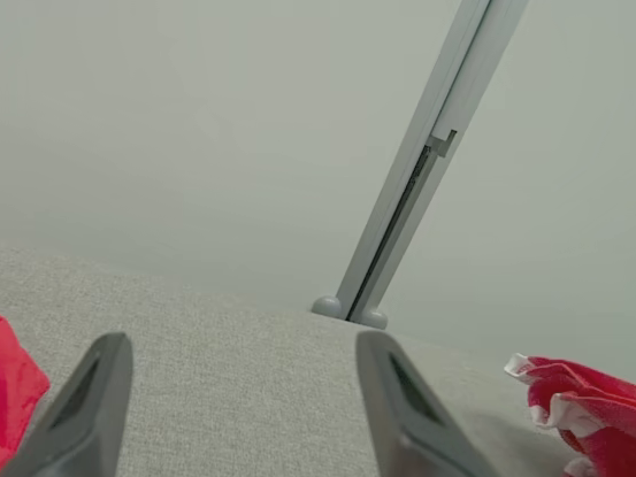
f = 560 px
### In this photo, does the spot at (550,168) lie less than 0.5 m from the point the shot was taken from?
nope

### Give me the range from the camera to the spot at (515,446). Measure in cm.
36.8 cm

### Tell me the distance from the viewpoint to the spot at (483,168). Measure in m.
0.767 m

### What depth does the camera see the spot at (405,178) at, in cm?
75.9 cm

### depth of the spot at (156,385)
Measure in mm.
291 mm

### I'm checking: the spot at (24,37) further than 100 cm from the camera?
nope

